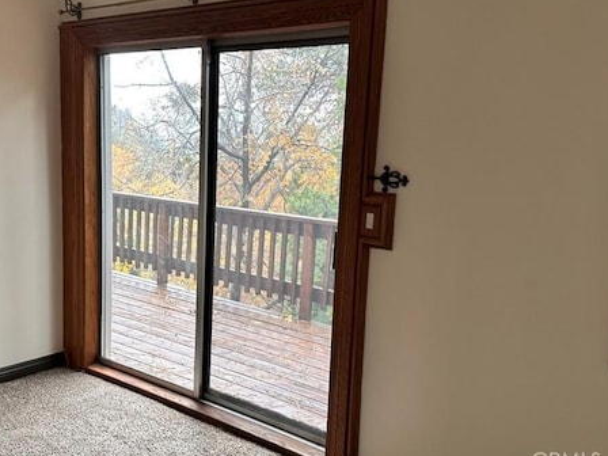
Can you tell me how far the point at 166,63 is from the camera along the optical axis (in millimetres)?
2749

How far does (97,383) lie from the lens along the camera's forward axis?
9.75ft

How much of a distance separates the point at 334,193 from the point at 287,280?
19.1 inches

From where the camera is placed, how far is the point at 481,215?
1917mm

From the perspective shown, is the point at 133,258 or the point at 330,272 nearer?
the point at 330,272

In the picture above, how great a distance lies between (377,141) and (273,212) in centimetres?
66

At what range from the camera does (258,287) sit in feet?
8.69

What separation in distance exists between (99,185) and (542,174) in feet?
7.33

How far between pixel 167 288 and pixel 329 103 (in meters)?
1.34

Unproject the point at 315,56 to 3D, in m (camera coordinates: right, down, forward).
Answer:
(0.04, -0.70, 2.32)

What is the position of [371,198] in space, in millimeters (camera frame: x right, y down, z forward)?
(240, -106, 2070)

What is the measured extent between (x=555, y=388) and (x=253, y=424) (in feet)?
4.34

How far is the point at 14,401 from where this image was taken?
2692mm

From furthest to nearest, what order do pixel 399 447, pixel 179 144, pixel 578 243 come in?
pixel 179 144 → pixel 399 447 → pixel 578 243

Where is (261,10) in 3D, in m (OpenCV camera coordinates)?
(-0.17, -0.86, 2.22)

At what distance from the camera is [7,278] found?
286 centimetres

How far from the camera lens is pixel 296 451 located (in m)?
2.40

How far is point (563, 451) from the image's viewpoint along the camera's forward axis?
1872 millimetres

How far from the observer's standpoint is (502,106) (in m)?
1.84

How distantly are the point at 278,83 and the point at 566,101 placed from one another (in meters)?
1.15

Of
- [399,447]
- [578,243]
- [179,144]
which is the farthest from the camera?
[179,144]

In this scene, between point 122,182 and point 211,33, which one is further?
point 122,182
